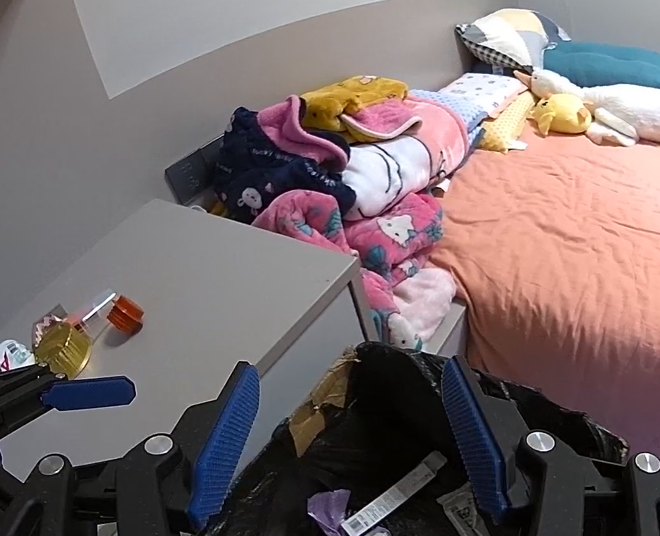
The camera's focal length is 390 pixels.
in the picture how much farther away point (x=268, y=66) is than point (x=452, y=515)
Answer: 40.0 cm
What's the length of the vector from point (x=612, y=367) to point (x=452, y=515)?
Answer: 41.3 cm
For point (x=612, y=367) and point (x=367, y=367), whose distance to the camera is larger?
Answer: point (x=612, y=367)
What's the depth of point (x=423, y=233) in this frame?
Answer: 74.3 cm
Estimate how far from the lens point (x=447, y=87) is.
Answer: 135.0 cm
